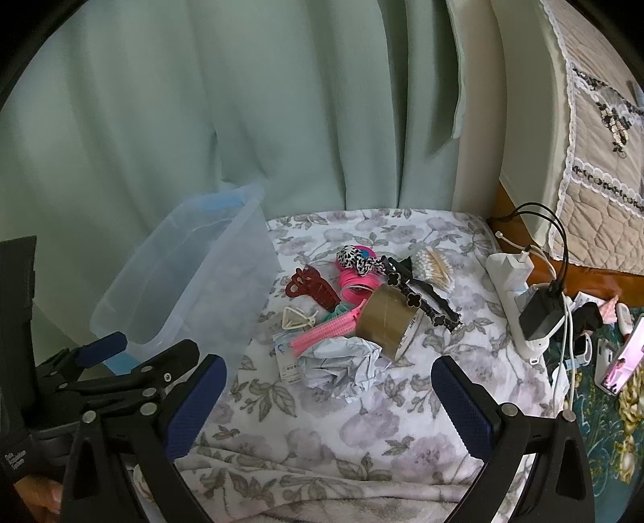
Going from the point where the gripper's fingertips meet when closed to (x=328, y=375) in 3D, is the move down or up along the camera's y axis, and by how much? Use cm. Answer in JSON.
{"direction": "down", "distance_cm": 6.0}

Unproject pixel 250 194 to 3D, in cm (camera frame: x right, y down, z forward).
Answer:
(-12.4, -14.5, 37.1)

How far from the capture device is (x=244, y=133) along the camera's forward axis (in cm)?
39.6

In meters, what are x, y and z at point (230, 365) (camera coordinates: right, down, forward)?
(-0.133, 0.115, 0.315)

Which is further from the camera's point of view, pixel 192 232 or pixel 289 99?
pixel 192 232

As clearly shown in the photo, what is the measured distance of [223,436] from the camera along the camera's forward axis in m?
0.262

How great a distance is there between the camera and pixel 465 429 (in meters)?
0.071

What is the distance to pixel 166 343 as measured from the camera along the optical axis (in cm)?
18.9

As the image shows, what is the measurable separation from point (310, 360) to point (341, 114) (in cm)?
38.6

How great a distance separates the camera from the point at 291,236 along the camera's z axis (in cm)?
52.9

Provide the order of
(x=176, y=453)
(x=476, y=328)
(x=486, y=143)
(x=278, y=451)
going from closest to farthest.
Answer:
(x=176, y=453) < (x=278, y=451) < (x=476, y=328) < (x=486, y=143)

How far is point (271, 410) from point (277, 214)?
0.432 meters

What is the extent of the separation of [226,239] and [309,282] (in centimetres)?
15.3

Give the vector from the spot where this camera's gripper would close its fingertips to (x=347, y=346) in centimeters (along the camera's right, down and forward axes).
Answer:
(2.2, 3.0, 12.3)

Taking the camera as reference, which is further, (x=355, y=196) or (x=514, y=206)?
(x=355, y=196)

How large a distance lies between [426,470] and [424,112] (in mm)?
510

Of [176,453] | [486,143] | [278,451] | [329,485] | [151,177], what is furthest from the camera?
[151,177]

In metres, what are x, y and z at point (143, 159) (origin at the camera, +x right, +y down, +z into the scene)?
(-0.386, -0.261, 0.369)

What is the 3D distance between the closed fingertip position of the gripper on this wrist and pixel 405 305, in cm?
15.7

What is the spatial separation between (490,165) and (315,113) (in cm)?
35.4

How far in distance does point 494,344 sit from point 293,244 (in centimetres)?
41.4

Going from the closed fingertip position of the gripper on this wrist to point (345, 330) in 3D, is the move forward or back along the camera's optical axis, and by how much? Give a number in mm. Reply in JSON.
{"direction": "forward", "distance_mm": 156}

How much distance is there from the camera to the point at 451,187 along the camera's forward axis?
45.6cm

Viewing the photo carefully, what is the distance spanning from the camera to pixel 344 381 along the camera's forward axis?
241 millimetres

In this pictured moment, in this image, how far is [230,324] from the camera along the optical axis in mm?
311

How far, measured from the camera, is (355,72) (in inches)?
10.83

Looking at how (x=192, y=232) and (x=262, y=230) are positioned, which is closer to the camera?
(x=262, y=230)
